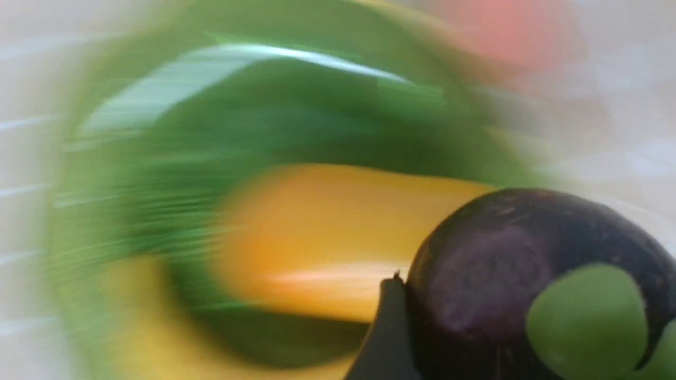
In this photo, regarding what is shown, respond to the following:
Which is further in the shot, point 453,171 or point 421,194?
point 453,171

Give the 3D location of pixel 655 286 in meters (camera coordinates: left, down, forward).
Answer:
(-0.056, 0.016, 0.087)

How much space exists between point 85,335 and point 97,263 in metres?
0.040

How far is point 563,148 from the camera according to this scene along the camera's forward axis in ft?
0.722

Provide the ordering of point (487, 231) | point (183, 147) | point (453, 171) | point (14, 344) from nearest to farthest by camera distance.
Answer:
1. point (487, 231)
2. point (453, 171)
3. point (183, 147)
4. point (14, 344)

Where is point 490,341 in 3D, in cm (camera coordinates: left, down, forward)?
(-2.6, 2.6, 8.8)

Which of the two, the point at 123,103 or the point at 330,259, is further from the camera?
the point at 123,103

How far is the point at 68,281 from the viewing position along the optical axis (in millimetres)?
265

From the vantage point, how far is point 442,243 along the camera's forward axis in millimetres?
103

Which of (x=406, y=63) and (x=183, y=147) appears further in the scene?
(x=183, y=147)

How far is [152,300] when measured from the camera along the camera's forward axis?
0.806 ft

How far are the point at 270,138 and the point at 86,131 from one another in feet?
0.338

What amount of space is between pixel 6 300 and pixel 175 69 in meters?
0.167

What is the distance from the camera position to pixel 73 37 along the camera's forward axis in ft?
0.864

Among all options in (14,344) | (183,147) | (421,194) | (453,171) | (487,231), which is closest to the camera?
(487,231)

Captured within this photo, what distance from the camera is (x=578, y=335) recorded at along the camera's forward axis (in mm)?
85

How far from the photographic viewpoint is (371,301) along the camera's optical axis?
0.633 feet

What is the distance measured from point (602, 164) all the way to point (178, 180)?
0.675ft

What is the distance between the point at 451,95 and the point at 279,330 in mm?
135

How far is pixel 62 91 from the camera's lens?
266mm

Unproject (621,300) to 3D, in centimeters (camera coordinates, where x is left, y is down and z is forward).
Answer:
(-4.8, 1.8, 8.5)

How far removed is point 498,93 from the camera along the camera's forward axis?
208mm
